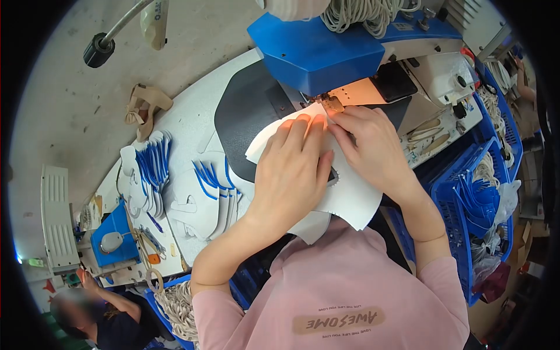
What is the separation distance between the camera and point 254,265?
780 mm

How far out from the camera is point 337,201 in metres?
0.224

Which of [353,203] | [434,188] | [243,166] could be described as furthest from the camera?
[434,188]

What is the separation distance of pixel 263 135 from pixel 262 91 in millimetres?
78

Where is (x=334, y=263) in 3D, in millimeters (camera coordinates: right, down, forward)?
(94, 147, 295)

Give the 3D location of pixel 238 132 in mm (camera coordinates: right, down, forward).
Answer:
(-65, -75, 251)

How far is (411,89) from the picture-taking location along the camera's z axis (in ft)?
0.671

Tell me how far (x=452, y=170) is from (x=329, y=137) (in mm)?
619

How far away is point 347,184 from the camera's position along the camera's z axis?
22.2cm

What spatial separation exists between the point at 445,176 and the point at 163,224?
1.021 m

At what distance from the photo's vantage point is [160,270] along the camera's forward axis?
48.4 centimetres

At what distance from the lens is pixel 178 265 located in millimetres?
467

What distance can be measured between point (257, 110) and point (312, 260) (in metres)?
0.291

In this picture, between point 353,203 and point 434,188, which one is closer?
point 353,203

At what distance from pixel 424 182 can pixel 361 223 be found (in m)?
0.567

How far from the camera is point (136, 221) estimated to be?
51.5 centimetres

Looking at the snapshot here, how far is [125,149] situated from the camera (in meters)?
0.391

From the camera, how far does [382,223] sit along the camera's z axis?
1.754 ft

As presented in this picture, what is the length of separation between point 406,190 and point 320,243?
0.260 meters

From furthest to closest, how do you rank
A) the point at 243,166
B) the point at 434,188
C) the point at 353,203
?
the point at 434,188 → the point at 243,166 → the point at 353,203

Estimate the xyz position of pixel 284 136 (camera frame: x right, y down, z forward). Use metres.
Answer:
(0.001, -0.051, 0.196)

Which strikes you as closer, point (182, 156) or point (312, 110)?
point (312, 110)
